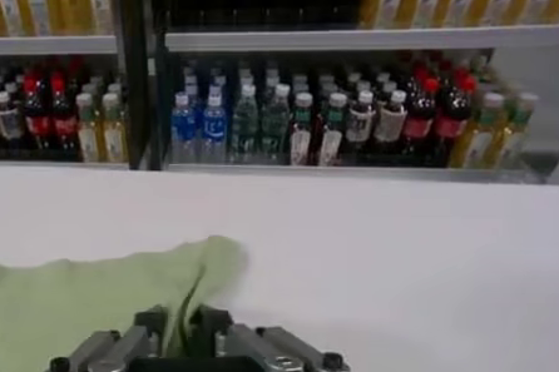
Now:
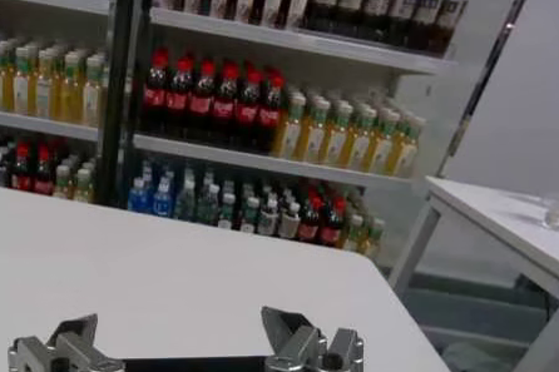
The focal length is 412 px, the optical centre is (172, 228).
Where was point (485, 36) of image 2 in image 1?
out of view
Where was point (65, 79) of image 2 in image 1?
out of view
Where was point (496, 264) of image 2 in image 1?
out of view
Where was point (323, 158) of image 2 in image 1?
[444, 15]
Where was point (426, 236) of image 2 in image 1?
out of view
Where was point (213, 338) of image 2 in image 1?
out of view
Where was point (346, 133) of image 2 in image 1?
out of view
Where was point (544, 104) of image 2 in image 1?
out of view
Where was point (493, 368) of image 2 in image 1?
out of view
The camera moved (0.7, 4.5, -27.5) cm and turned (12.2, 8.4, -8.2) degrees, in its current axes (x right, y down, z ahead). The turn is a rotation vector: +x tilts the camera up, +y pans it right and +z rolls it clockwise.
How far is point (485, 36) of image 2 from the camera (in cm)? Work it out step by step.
Match in image 1: out of view, so can't triangulate
Estimated depth ≈ 106.9 cm
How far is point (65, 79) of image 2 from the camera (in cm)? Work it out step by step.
Match in image 1: out of view, so can't triangulate
Estimated depth ≈ 125.3 cm
